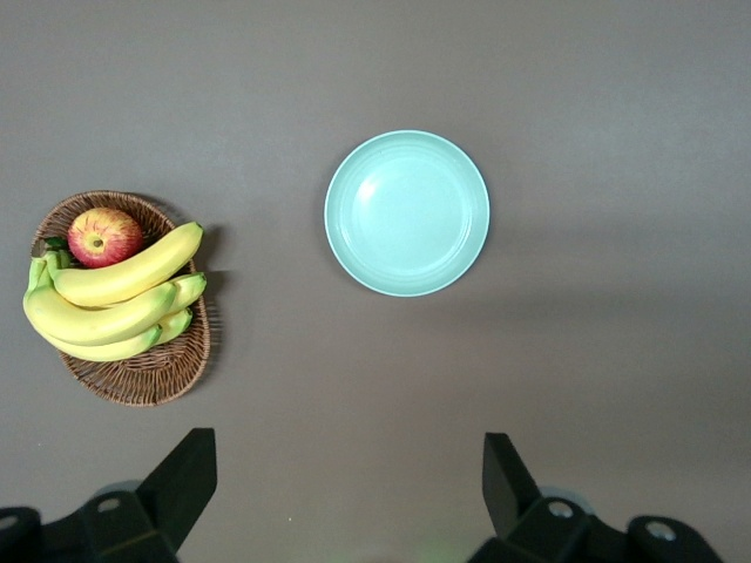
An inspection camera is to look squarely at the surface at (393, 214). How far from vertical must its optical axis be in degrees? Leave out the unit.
1
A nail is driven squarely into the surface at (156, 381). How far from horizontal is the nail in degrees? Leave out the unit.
61
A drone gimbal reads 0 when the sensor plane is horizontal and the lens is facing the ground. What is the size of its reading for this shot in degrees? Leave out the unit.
11
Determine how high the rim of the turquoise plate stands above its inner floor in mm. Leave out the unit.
17
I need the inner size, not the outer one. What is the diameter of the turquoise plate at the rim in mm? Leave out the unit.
186
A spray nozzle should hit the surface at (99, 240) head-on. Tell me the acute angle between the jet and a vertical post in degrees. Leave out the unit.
8
